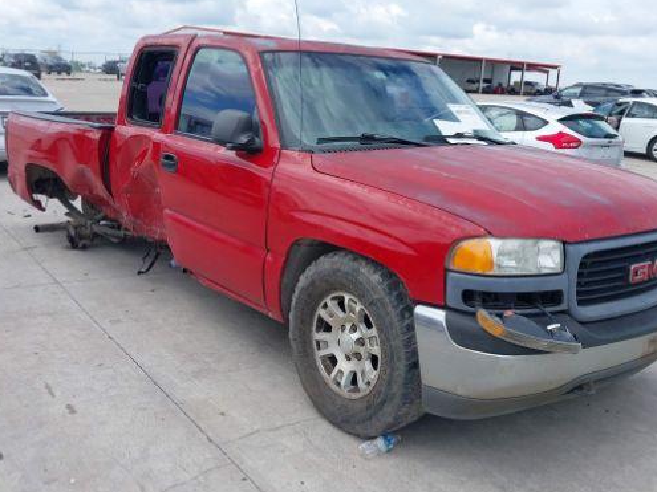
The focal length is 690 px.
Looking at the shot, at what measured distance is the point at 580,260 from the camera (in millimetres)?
2847

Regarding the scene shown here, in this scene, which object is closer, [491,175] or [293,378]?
[491,175]

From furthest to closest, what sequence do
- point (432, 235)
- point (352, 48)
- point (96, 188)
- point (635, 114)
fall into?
point (635, 114)
point (96, 188)
point (352, 48)
point (432, 235)

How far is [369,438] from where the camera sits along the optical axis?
3.36 meters

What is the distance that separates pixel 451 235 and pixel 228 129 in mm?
1400

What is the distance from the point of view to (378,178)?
320cm

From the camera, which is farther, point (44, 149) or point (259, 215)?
point (44, 149)

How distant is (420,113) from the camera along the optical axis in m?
4.24

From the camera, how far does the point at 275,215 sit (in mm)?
3619

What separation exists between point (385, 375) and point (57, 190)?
16.0ft

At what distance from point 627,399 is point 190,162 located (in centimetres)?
293

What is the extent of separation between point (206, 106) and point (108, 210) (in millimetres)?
2028

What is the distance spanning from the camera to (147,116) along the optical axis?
16.6ft

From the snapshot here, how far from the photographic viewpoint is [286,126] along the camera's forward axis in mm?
3732

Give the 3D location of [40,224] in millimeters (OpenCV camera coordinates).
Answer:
(-3074, -227, 7482)

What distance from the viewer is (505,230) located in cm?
277

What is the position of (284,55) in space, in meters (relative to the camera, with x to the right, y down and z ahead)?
(-0.26, -1.12, 4.06)

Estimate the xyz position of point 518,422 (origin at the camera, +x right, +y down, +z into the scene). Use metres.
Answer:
(1.01, 0.94, 3.68)

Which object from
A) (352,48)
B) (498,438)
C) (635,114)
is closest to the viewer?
(498,438)

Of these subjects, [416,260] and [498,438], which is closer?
[416,260]

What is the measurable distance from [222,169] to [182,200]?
54 cm

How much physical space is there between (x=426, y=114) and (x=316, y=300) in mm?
1501

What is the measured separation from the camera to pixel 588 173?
3596 mm
